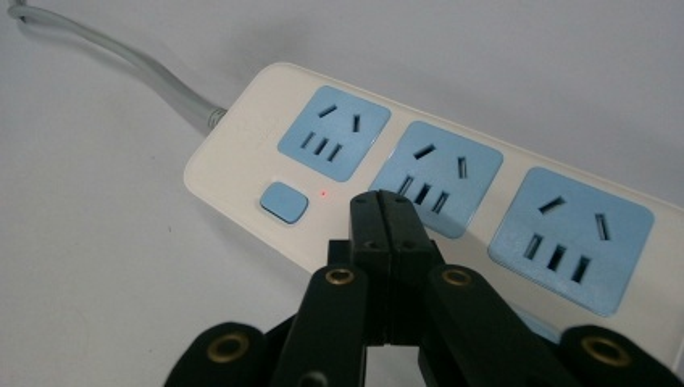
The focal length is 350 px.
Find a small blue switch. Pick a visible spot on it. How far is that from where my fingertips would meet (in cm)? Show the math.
Where the fingertips would meet: at (368, 220), depth: about 11.2 cm
Small blue switch: at (283, 200), depth: about 12.4 cm
Forward = object depth - fingertip depth = 12.4 - 11.2 = 1.2 cm
Right of the fingertips: about -2.9 cm
Down from the fingertips: about -0.6 cm
Distance = sqrt(forward^2 + right^2 + down^2) = sqrt(1.2^2 + (-2.9)^2 + (-0.6)^2) = 3.2 cm
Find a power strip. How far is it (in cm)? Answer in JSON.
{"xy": [571, 241], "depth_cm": 9.8}
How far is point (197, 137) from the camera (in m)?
0.18
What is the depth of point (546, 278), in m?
0.10
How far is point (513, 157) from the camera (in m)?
0.11
